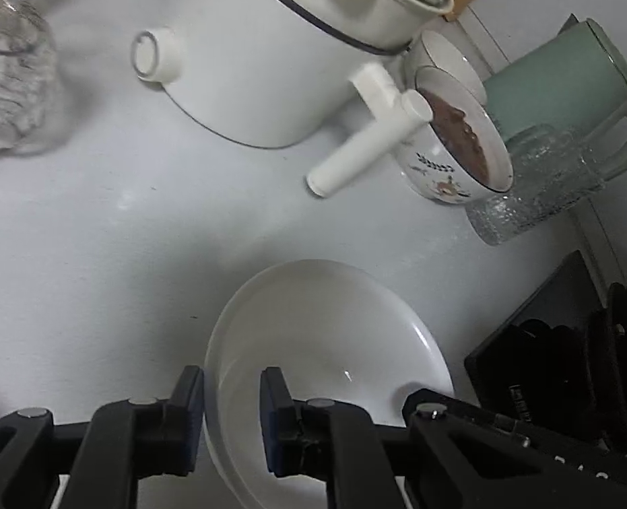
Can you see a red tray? No
Find a long white handle and give the pixel. (368,145)
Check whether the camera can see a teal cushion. No
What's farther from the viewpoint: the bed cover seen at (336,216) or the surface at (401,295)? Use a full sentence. I can't tell, because I don't see any bed cover.
How far into the scene is the wide white shallow ceramic bowl seen at (322,357), counting from the camera? Tell me briefly. I'd estimate 8.3 in.
